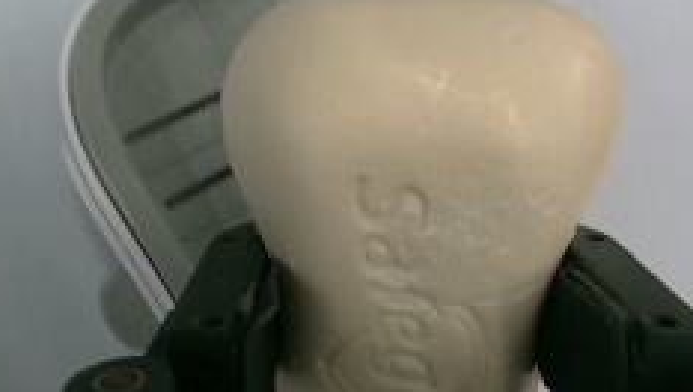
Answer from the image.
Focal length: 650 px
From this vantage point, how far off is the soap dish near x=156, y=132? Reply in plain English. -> The camera is separated from the soap dish near x=156, y=132 by 6 inches.
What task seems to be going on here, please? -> Gripping a bar of soap
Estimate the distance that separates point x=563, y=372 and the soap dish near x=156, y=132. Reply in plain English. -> A string stretched from point x=563, y=372 to the soap dish near x=156, y=132 would measure 4 inches.
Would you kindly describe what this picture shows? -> A beige bar of soap with raised lettering sits between two black gripper fingers, with a grey slotted dish partly hidden behind it on a pale surface.
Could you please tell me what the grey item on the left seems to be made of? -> It seems to be made of plastic.
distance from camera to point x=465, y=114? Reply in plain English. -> The estimated depth of point x=465, y=114 from the camera is 3 inches.
